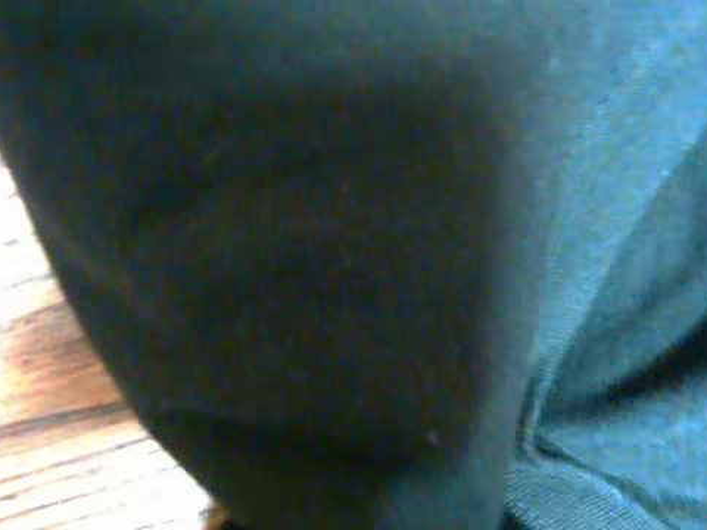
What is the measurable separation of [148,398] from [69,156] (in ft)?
0.151

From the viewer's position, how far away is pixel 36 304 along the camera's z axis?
0.293 ft

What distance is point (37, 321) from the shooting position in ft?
0.296

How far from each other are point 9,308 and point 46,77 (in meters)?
0.041

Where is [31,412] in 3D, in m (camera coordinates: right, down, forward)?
(-0.062, 0.028, 0.094)

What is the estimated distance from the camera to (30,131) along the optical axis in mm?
82

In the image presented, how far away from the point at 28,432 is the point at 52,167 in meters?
0.052

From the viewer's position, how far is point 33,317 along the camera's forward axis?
0.090 m

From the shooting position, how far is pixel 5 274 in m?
0.087

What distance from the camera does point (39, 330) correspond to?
3.56 inches

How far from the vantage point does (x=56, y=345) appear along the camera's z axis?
0.092 meters

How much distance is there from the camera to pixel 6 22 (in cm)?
7.7

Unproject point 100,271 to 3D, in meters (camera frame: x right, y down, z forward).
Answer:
(-0.046, 0.001, 0.088)

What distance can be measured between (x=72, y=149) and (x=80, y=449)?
5.9cm

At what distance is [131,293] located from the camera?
89 mm

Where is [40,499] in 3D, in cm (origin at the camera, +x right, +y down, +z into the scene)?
(-6.3, 4.7, 9.8)
